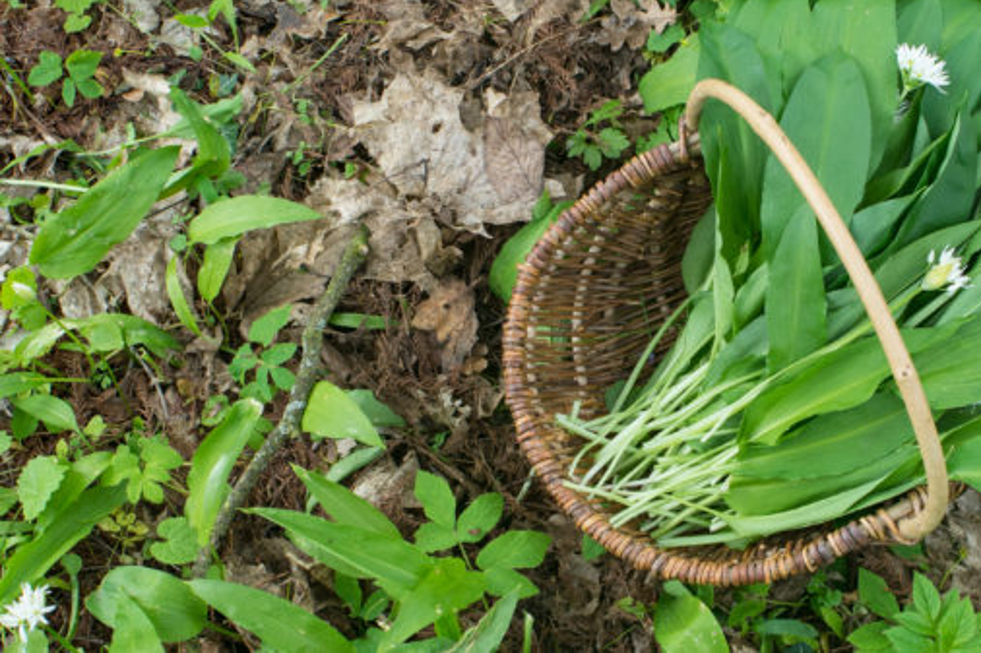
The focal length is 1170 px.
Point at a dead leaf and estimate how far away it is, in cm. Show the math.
Location: (456, 148)
Endpoints: (353, 107), (541, 181)
Size in pixels = √((541 - 353)² + (181 - 107)²) = 202 px
Physical size ≈ 12.2 cm
Depth = focal length × physical size / size in pixels = 1170 × 12.2 / 202 = 70.7 cm
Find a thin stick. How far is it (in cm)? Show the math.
Location: (297, 392)
Endpoints: (200, 574), (367, 229)
Size in pixels = √((367 - 200)² + (574 - 229)²) = 383 px
Physical size ≈ 21.6 cm
Depth = focal length × physical size / size in pixels = 1170 × 21.6 / 383 = 66.0 cm
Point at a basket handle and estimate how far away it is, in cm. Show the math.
Location: (859, 281)
Endpoints: (720, 80), (949, 502)
Size in pixels = √((949 - 720)² + (502 - 80)²) = 480 px
Physical size ≈ 20.0 cm
Depth = focal length × physical size / size in pixels = 1170 × 20.0 / 480 = 48.8 cm
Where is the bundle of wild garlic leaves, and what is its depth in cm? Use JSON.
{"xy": [939, 247], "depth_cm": 56.6}
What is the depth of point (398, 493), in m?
0.656
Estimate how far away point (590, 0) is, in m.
0.760
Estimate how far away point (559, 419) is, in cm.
64.3
